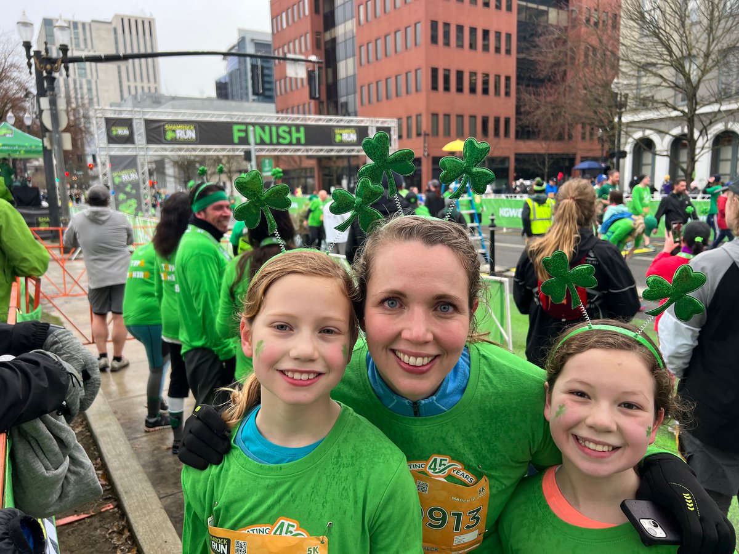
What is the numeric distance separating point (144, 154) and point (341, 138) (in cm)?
934

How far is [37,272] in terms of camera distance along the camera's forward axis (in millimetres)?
3730

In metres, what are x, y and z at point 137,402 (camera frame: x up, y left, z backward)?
(-1.25, 2.31, -5.05)

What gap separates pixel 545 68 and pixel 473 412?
2485 cm

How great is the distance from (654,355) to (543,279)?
85.0 inches

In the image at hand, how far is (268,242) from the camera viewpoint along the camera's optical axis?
3096 mm

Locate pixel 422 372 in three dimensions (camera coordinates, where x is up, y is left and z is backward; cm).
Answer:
(-25, -14, -132)

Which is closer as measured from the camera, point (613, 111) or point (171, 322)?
point (171, 322)

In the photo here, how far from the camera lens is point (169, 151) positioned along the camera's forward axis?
2053cm

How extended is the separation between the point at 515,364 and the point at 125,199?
65.4 feet

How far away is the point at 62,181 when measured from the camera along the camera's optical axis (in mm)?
12547

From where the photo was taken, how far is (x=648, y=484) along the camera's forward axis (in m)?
1.38

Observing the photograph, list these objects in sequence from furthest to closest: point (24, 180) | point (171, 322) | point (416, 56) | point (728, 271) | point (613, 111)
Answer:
point (416, 56) > point (24, 180) > point (613, 111) > point (171, 322) > point (728, 271)

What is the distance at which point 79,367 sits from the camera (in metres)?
1.99

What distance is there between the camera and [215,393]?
9.82 ft

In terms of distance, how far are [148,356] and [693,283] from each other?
4172 mm

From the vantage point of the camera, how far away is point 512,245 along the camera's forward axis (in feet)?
49.1

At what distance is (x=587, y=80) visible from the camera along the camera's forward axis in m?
17.5

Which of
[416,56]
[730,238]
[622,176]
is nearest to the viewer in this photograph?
[730,238]

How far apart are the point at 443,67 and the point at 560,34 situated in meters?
25.3

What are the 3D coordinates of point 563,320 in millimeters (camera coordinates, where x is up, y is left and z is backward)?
(-302, -1347, -3521)

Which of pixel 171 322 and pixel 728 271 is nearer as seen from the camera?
pixel 728 271
